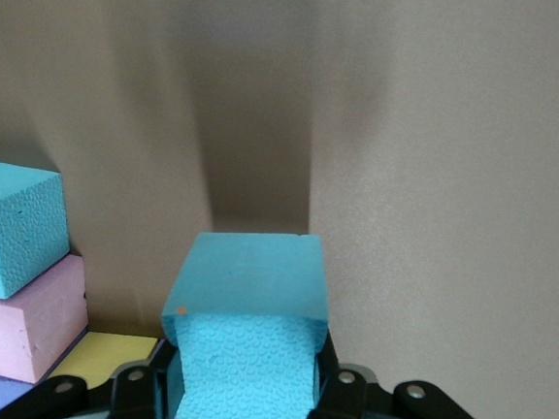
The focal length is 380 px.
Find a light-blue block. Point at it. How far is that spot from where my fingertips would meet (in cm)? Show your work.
Where the fingertips would meet: pixel (251, 355), depth ≈ 16.4 cm
Light-blue block: pixel (14, 218), depth ≈ 21.0 cm
Forward = object depth − fingertip depth = 21.0 − 16.4 = 4.6 cm
Right of the fingertips ≈ -13.6 cm
Down from the fingertips ≈ -5.9 cm
Total distance = √(forward² + right² + down²) = √(4.6² + (-13.6)² + (-5.9)²) = 15.5 cm
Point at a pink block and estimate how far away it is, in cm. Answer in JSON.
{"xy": [14, 338], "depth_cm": 22.5}
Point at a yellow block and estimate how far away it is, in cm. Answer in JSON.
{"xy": [100, 352], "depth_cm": 27.3}
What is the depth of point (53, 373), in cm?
25.4
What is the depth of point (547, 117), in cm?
19.0
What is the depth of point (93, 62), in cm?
21.2
